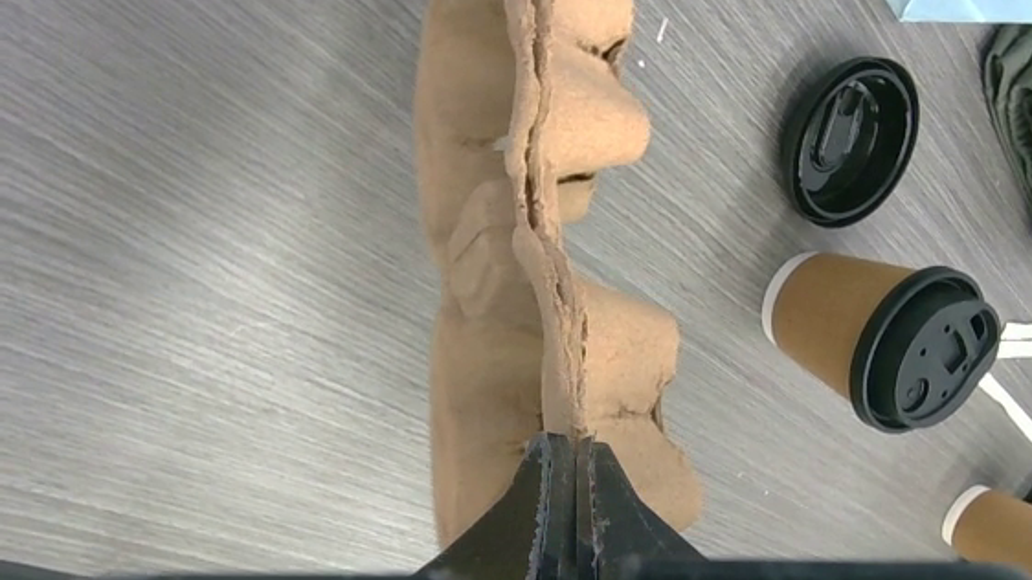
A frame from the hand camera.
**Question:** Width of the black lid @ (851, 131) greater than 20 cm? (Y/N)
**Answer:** N

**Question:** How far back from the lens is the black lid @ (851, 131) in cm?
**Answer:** about 39.5 cm

